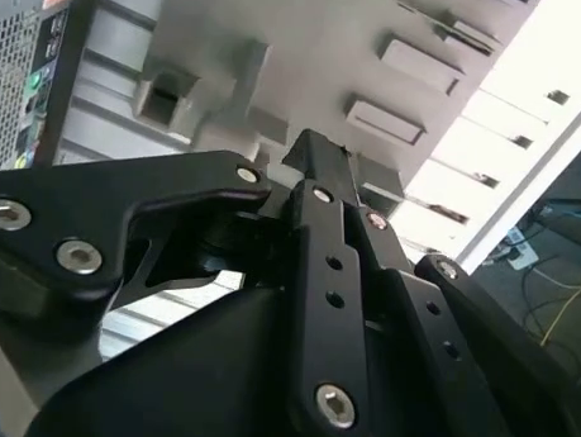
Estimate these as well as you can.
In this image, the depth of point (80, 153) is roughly 391 mm.
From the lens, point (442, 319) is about 95 mm away.
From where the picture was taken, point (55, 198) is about 81 mm away.
